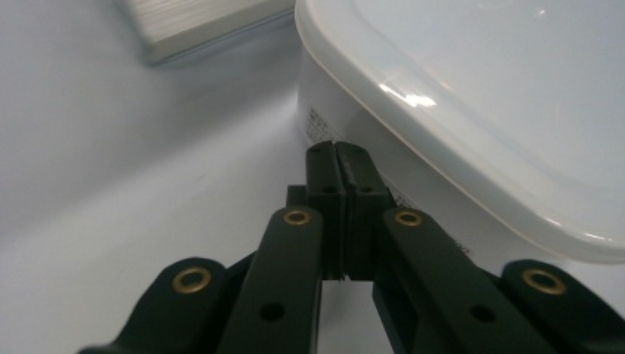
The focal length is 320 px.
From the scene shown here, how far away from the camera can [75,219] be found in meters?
0.11

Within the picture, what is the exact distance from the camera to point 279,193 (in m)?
0.13

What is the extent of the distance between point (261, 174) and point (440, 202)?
0.225 feet

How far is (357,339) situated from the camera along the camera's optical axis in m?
0.11

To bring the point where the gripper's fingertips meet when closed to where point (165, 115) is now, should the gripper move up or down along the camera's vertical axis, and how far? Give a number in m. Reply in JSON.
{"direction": "up", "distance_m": 0.028}

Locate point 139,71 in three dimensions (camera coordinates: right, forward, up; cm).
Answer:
(-7.8, 14.4, 4.8)

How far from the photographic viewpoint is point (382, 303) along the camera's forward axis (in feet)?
0.26

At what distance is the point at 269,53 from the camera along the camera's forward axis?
6.19 inches

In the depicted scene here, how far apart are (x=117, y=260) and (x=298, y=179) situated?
7.1cm

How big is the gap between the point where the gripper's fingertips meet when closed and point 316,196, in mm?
28

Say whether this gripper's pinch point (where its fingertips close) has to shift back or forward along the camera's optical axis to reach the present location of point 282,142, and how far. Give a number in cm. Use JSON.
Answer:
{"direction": "forward", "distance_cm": 2.6}

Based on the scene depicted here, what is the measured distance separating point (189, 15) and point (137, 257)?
4.16 inches

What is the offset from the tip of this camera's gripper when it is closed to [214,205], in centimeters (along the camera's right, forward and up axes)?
(-4.7, 1.1, -0.9)

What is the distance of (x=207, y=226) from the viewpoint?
0.390 ft

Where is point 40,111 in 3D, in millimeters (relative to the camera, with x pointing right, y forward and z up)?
(-112, 131, 27)

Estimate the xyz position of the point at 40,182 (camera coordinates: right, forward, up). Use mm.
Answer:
(-102, 118, -2)

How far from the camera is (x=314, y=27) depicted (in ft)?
0.30

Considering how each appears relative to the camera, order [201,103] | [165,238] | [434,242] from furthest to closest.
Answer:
[201,103] > [165,238] > [434,242]

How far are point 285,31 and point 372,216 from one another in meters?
0.12

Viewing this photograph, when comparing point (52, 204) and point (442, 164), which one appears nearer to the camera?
point (442, 164)

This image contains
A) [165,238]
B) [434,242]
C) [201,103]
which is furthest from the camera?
[201,103]

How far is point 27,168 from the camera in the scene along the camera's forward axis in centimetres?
12.0

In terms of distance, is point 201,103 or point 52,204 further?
point 201,103

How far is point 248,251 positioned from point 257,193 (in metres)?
0.02

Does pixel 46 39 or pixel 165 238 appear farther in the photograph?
pixel 46 39

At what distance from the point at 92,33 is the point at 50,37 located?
0.02 m

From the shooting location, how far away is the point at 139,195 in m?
0.12
